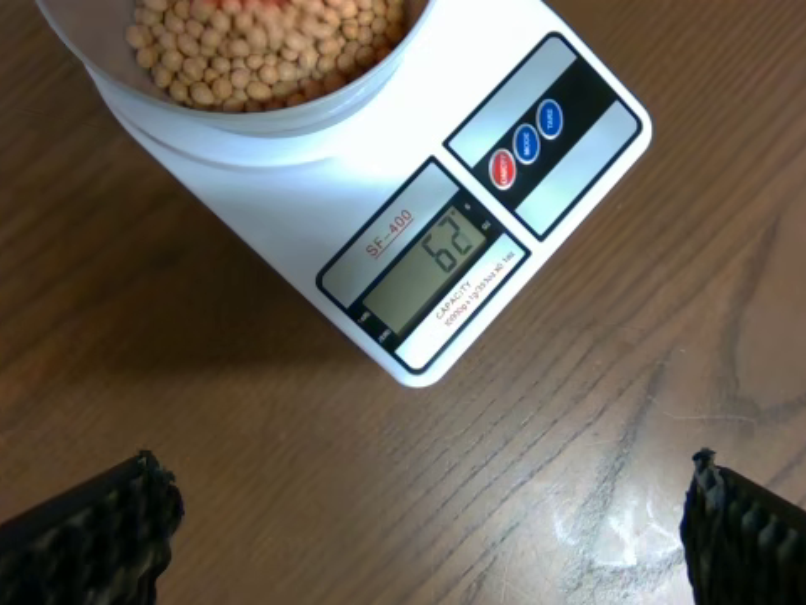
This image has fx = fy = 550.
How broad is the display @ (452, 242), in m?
About 0.018 metres.
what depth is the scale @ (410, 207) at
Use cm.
About 21.2 centimetres.
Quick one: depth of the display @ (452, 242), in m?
About 0.214 metres.
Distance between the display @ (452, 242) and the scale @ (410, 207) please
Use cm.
About 2.1 centimetres.
